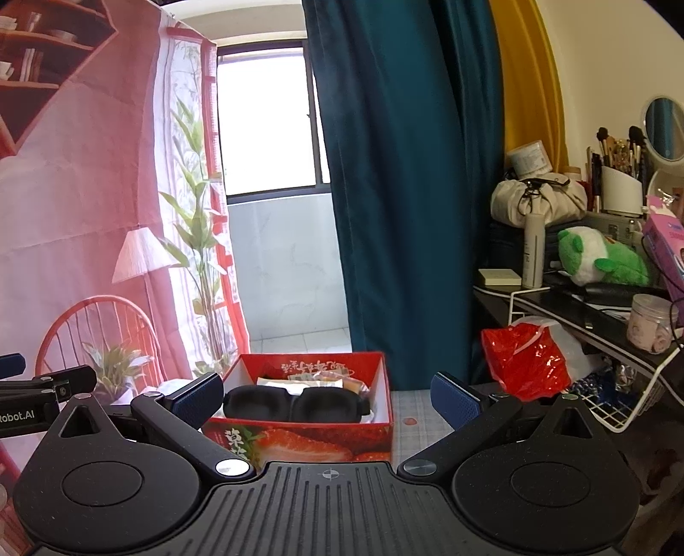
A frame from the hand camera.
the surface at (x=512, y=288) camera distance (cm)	58.3
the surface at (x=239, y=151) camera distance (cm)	206.3
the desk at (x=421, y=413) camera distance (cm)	62.1
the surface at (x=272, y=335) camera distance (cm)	236.1
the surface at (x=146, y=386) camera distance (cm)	74.2
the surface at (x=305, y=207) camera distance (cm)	215.2
